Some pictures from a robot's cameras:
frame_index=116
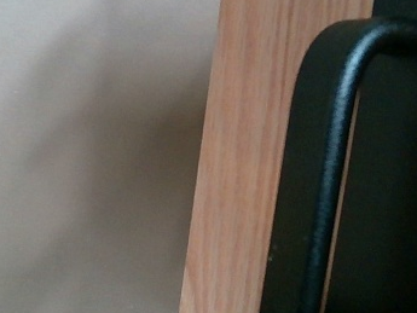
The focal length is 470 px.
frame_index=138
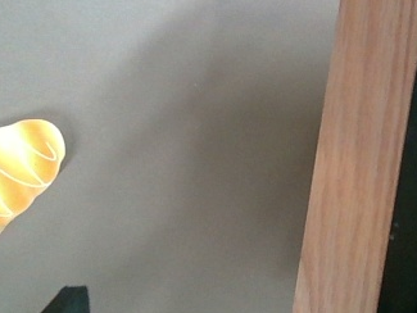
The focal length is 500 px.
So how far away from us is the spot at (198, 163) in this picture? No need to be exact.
37cm

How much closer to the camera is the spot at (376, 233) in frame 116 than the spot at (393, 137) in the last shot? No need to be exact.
3cm

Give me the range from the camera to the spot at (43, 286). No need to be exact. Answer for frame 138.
35cm

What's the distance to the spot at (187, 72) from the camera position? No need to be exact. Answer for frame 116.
38cm

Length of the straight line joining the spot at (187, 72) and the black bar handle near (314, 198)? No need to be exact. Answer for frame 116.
29cm

